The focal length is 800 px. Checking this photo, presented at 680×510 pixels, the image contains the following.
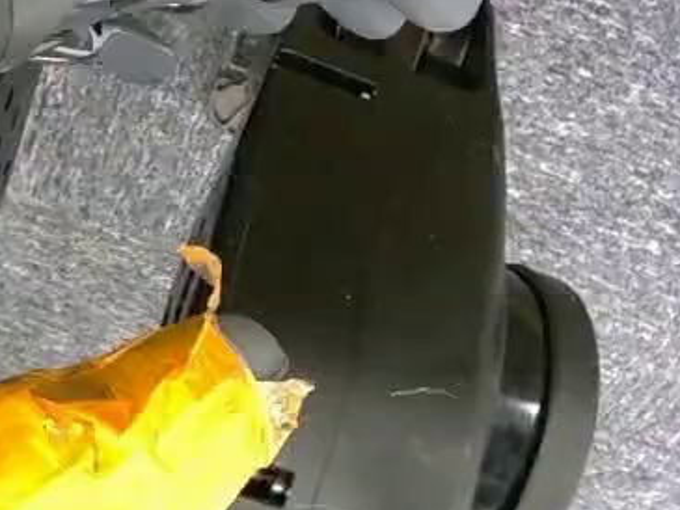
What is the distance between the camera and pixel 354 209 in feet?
0.944

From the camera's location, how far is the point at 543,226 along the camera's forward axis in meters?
0.928

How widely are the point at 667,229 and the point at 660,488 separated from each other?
1.333 feet

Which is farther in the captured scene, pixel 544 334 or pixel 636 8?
pixel 636 8

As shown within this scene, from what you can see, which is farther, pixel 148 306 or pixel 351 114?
pixel 148 306

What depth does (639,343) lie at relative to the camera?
3.313 ft

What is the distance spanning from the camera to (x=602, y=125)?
86.9 cm

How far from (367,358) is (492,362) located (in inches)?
1.78

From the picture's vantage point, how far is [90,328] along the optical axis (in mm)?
960

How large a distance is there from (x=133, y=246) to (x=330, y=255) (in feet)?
2.185

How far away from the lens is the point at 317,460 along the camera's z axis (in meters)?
0.250

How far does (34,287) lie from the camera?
0.925 m

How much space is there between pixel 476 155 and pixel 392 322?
0.088 meters

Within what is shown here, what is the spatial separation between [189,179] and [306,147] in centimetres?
58.2

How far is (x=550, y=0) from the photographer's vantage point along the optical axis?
803 millimetres

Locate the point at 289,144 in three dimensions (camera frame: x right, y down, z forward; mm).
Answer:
(-19, -41, 293)

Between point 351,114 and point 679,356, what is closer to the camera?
point 351,114

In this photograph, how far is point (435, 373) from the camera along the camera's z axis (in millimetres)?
267

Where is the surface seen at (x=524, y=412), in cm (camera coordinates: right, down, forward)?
(6.3, 5.5, 28.4)

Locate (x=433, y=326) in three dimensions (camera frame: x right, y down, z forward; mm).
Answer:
(31, 24, 274)

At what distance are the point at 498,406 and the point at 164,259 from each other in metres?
0.681
